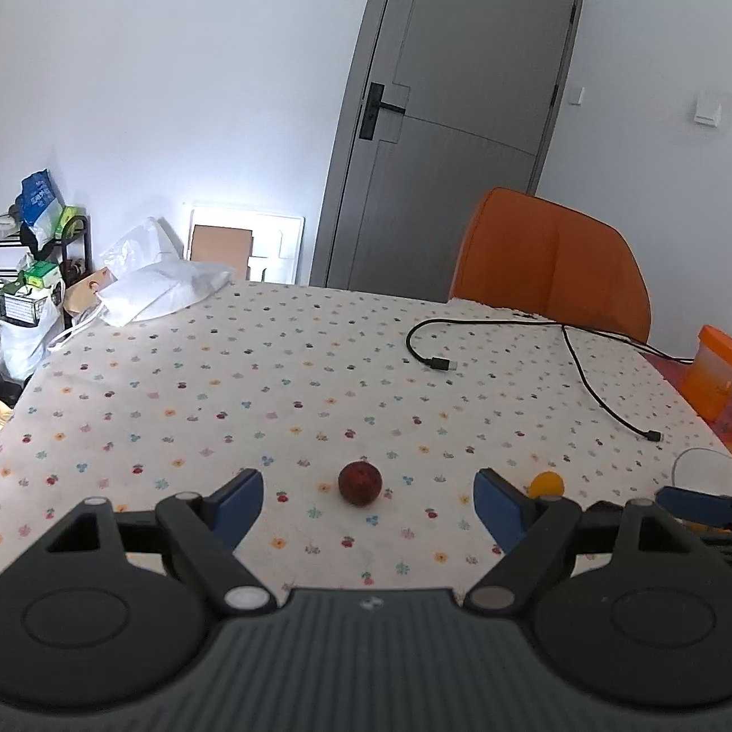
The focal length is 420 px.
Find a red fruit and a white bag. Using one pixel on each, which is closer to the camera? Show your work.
Red fruit: at (358, 478), depth ≈ 23.1 cm
White bag: at (23, 347), depth ≈ 113.3 cm
Depths: 23.1 < 113.3
Answer: red fruit
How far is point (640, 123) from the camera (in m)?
0.979
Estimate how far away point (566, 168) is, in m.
1.402
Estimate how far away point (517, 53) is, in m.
1.267
